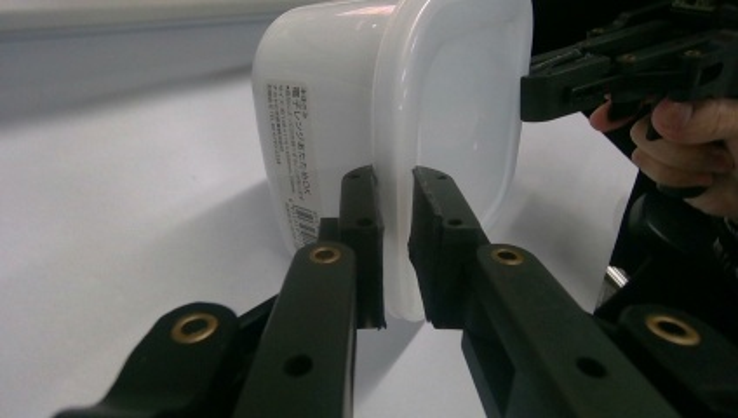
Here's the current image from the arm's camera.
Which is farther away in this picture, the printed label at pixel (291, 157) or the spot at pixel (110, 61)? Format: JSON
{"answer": "spot at pixel (110, 61)"}
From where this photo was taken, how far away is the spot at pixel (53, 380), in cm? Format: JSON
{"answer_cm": 11.3}
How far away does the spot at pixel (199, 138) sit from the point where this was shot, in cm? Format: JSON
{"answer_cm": 18.3}
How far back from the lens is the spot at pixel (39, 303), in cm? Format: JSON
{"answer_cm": 12.1}
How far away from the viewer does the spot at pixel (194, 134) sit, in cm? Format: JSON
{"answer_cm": 18.3}
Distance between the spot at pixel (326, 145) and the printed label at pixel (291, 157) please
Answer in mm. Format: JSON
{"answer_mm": 20}
